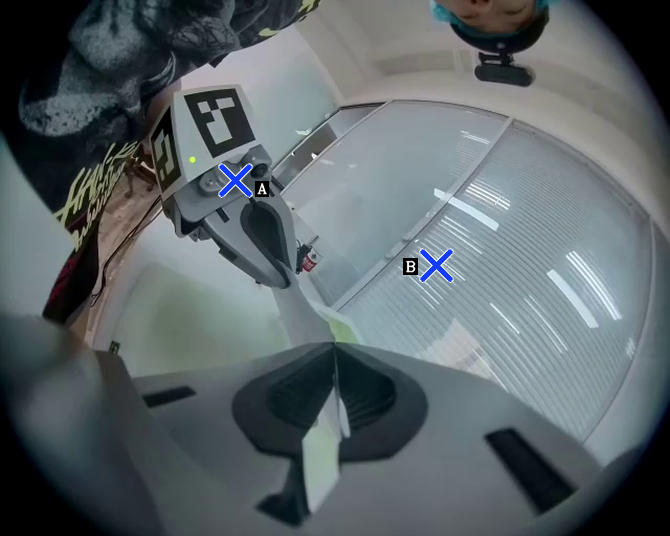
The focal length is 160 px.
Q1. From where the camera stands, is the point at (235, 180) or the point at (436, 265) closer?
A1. The point at (235, 180)

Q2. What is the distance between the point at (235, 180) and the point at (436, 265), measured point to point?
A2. 21.7 inches

